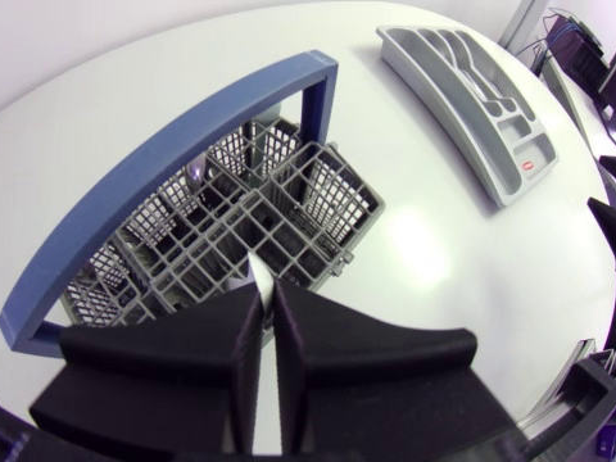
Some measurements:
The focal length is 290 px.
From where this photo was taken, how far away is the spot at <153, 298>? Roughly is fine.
About 158 mm.
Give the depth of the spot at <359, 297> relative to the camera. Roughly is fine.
About 304 mm.
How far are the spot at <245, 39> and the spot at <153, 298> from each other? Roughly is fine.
About 468 mm.
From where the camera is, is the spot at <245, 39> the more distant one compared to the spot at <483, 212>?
Yes.
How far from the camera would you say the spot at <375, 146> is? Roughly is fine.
About 375 mm.
